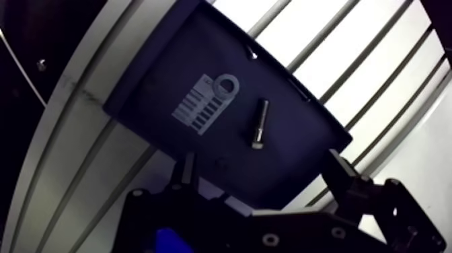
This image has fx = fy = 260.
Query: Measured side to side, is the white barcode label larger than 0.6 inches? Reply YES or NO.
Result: YES
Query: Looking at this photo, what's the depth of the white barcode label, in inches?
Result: 9.3 inches
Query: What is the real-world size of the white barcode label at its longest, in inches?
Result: 2.5 inches
